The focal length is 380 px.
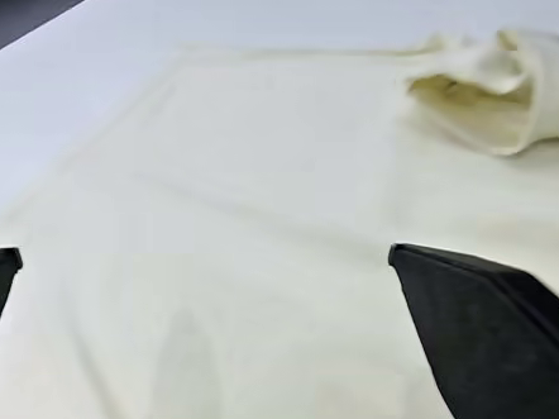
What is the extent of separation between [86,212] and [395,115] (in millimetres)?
198

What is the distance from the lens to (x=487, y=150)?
21.6 centimetres

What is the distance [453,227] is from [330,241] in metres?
0.055

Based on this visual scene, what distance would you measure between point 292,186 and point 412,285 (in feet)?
0.430

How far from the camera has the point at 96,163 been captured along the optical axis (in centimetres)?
26.0

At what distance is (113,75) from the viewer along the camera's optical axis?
347 millimetres

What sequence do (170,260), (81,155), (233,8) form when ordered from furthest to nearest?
(233,8) > (81,155) > (170,260)

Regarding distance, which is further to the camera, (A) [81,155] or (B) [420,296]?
(A) [81,155]

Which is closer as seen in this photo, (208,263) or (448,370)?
(448,370)

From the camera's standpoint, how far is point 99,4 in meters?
0.477

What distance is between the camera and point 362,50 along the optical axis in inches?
12.19

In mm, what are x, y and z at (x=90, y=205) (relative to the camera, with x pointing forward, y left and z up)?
(230, 119, 3)

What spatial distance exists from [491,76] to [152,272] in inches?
8.19

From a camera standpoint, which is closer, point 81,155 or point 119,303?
point 119,303

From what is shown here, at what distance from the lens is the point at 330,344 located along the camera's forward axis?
0.498 feet

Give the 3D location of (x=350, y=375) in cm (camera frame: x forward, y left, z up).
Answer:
(14.2, -2.7, -6.2)

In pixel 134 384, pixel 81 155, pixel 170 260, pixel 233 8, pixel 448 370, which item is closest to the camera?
pixel 448 370

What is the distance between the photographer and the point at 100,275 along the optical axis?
0.620ft

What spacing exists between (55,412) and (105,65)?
322mm

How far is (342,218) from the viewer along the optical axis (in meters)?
0.198

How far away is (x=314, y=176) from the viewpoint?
222mm

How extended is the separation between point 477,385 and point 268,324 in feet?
0.330

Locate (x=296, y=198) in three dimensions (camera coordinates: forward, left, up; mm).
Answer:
(213, -9, 6)
